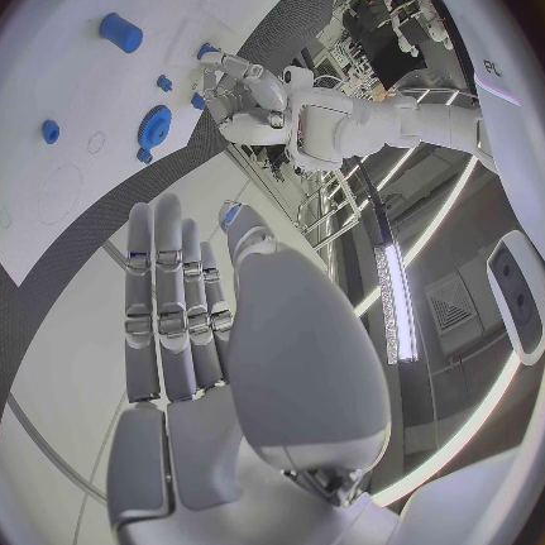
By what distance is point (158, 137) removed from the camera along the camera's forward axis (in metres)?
0.195

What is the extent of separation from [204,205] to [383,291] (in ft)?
3.787

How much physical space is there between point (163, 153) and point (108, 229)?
0.173 meters

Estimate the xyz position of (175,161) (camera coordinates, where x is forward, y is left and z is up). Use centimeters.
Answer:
(35.3, 24.0, 22.9)

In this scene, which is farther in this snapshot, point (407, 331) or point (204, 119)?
point (407, 331)

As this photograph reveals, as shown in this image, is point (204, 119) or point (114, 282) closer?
point (204, 119)

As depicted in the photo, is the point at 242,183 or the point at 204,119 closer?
the point at 204,119

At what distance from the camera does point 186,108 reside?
0.765 feet

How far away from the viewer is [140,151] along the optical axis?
0.194 meters

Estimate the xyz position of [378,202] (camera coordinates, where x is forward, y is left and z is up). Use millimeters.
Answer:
(671, -479, 250)

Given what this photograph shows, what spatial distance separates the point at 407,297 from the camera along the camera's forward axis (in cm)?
51.9

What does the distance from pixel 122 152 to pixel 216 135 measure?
0.400m

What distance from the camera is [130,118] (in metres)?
0.136

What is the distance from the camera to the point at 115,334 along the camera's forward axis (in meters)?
0.759

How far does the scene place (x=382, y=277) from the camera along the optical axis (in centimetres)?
60.5

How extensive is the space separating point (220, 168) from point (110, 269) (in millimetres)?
990

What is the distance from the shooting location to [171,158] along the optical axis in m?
0.326

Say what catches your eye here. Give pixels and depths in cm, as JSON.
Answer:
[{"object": "gear", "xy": [153, 127], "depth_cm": 17.6}]
